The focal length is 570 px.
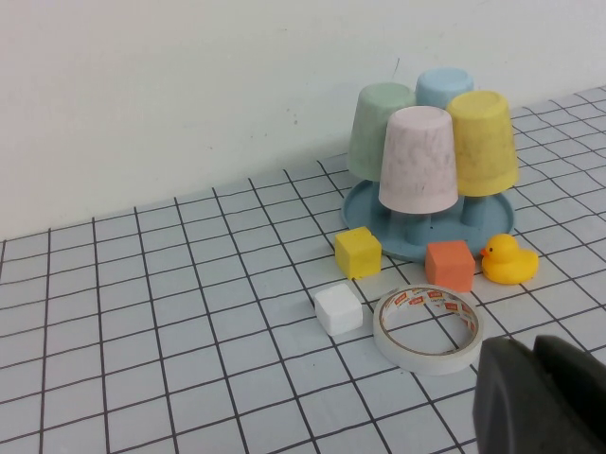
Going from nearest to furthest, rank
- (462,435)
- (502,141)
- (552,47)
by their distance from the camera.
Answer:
(462,435) → (502,141) → (552,47)

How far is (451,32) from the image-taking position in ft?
2.386

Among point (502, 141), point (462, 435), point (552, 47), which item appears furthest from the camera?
point (552, 47)

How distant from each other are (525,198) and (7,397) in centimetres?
55.5

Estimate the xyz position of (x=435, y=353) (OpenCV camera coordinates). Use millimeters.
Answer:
(107, 100, 475)

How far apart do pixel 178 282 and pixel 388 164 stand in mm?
232

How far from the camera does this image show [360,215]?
63.3 cm

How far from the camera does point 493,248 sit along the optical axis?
1.782 feet

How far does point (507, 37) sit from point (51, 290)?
0.635 metres

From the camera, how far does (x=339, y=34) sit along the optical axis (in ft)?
2.181

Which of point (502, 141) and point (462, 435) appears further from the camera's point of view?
point (502, 141)

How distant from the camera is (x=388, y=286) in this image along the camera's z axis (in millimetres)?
541

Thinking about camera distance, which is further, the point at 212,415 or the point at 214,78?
the point at 214,78

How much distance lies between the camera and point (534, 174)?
0.706 meters

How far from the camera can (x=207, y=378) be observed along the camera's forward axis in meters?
0.460

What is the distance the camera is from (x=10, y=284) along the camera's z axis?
1.862 ft

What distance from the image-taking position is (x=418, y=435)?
41.3 centimetres

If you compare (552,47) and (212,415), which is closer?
(212,415)

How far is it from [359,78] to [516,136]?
9.50 inches

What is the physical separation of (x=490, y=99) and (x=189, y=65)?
307 millimetres

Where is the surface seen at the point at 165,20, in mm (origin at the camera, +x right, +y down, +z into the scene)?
(-139, -212, 578)

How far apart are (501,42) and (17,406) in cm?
69.5

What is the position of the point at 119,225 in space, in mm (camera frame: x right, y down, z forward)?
(-206, -7, 642)
